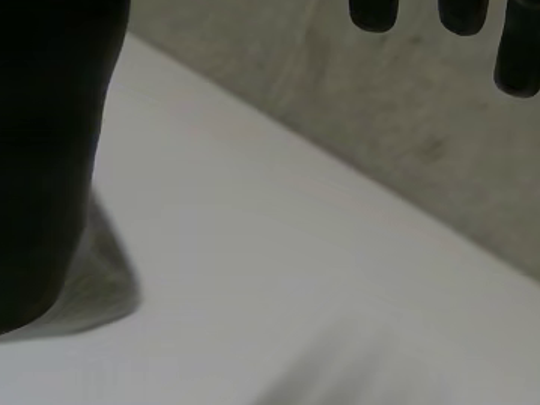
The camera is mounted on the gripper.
What is the depth value of the spot at pixel (245,321)?
Answer: 15.5 in
Checking: how far is the spot at pixel (536,197) from my camera right now?
Answer: 24.7 in
What's the 3D distance the spot at pixel (245,321) to the spot at pixel (536,197)?
Answer: 15.6 in
How far are the spot at pixel (300,347) and the spot at pixel (242,124) from each other?
Answer: 14.7 in
Depth reading at the spot at pixel (510,140)?
Answer: 24.8 in
